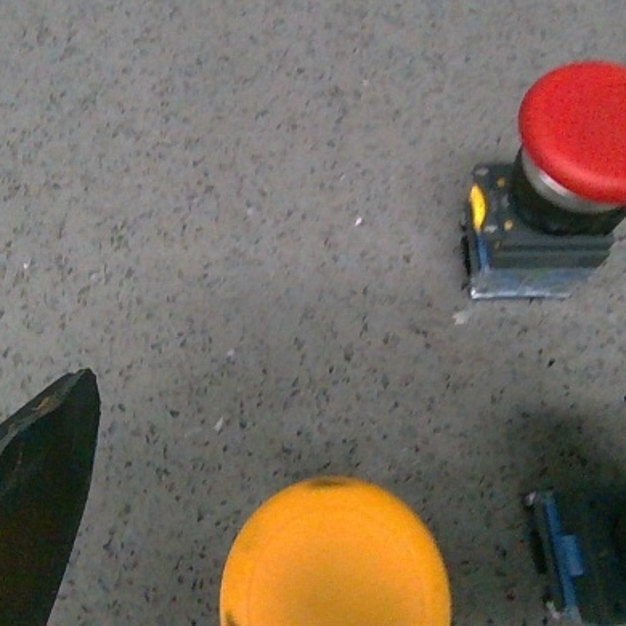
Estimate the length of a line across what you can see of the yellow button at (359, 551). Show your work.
True span ≈ 3.5 cm
Opposite edges: (230, 551), (439, 551)
Apparent span = 439 − 230 = 209 px
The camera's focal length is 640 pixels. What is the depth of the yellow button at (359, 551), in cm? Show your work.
Distance = focal length × true span / apparent span = 640 × 3.5 / 209 = 10.7 cm
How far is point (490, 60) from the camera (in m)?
0.248
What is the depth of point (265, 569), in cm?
10.4
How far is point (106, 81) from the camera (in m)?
0.248
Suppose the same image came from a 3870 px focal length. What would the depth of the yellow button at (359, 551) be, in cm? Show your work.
Distance = focal length × true span / apparent span = 3870 × 3.5 / 209 = 64.8 cm
